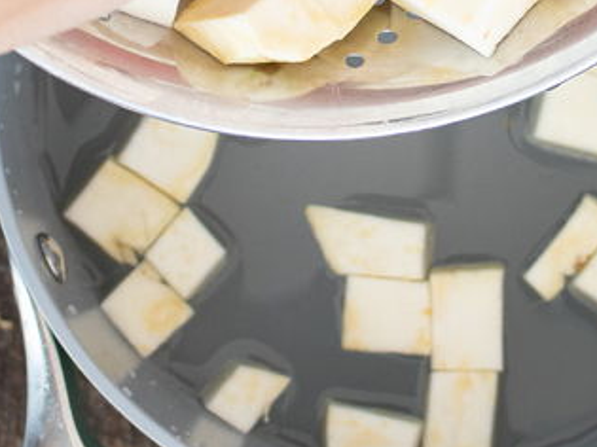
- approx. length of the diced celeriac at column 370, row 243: 3.6 cm
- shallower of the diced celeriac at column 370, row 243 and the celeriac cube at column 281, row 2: the celeriac cube
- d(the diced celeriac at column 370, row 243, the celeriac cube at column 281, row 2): 15.8 cm
